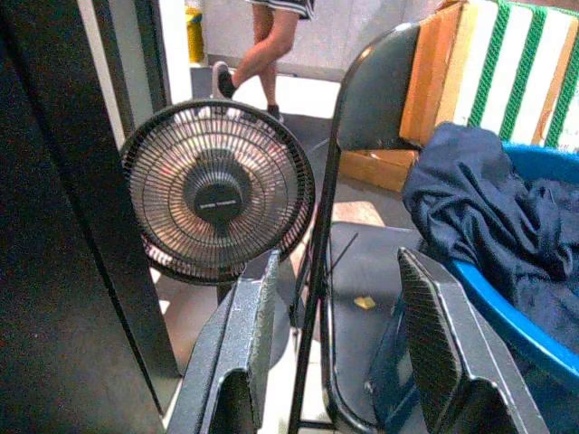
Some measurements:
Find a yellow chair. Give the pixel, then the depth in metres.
No yellow chair in this image.

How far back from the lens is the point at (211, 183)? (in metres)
0.554

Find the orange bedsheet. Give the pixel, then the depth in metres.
Not in the image.

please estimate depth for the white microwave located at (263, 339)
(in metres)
Not in this picture.

